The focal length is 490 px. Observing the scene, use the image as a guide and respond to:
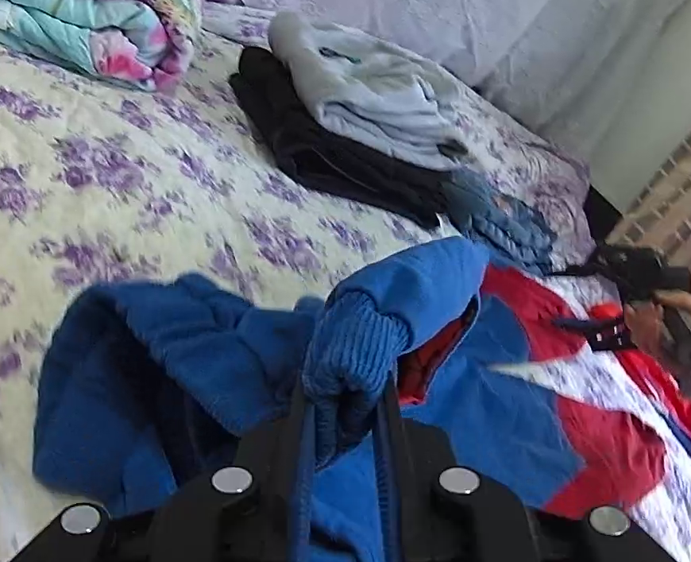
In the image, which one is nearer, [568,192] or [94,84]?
[94,84]

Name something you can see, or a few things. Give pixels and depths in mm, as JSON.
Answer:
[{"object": "pants", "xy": [509, 420], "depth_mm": 357}]

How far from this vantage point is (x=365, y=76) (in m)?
0.527

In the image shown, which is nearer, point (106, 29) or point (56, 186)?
point (56, 186)

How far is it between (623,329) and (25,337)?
0.614m

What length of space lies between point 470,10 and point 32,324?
0.926m

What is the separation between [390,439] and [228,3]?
849mm

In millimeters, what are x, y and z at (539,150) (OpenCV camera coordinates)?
(457, -304, 1060)

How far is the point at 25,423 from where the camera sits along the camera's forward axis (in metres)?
0.153

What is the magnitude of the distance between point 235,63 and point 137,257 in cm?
50.7

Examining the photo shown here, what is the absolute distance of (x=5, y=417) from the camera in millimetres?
148

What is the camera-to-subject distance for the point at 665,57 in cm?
104.2

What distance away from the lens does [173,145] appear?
36.8 centimetres

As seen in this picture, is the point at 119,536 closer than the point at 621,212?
Yes

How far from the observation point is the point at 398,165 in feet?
1.796

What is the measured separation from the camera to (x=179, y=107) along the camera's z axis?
43.5 centimetres

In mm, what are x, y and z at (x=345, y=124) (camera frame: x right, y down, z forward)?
(0, -159, 482)

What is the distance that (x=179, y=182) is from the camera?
333 mm
